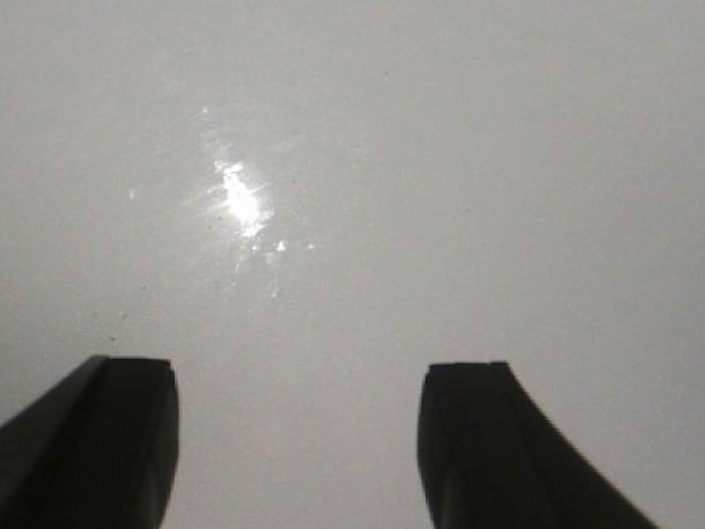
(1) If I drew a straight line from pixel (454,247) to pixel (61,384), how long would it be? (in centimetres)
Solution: 29 centimetres
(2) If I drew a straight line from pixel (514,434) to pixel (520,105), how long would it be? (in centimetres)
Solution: 34 centimetres
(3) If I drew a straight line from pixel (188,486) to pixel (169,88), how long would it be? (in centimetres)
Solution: 22 centimetres
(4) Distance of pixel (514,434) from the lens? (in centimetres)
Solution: 10 centimetres
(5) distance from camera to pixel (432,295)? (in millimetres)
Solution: 365 millimetres
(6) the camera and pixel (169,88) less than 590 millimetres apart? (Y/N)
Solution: Y
